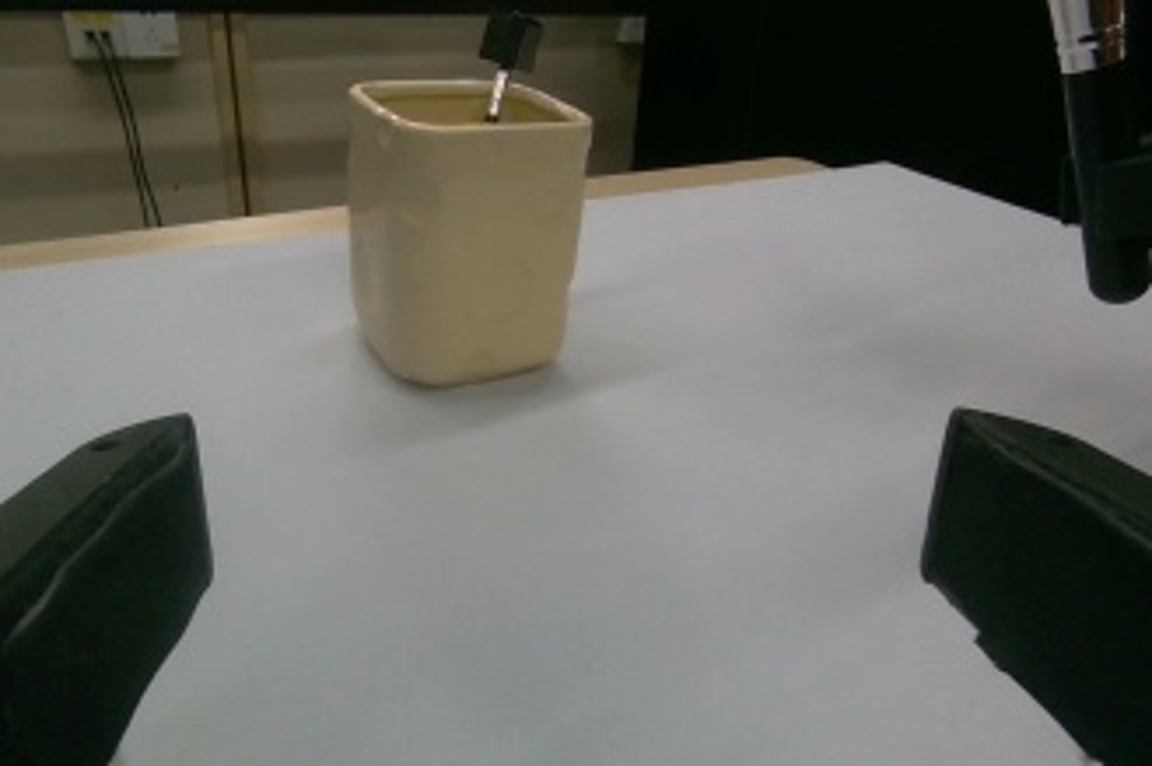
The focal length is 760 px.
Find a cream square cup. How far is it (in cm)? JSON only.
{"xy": [460, 183], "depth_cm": 26.8}
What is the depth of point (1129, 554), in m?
0.07
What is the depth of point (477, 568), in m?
0.24
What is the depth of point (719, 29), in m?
1.41
